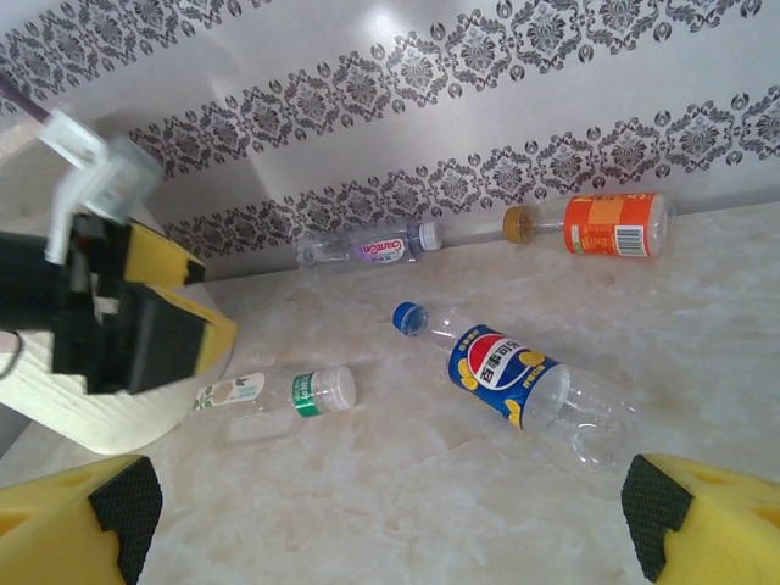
<question>Which edge of the image, left or right, is the green-banded bottle near (274, 396) closer to than the gripper is?</question>
<answer>left</answer>
<question>Suppose the image were accidentally flipped horizontally. Would the orange-labelled bottle near (603, 223) then show up to the left or right of the green-banded bottle near (274, 396)?</question>
<answer>left</answer>
<question>In the camera view, which side of the blue-labelled bottle near (506, 372), left or right, faces away from the gripper?</question>
<answer>right</answer>
<question>To keep clear of the blue-labelled bottle near (506, 372), should the operator jog the gripper to the right or left, as seen in the camera image?</question>
<answer>left</answer>
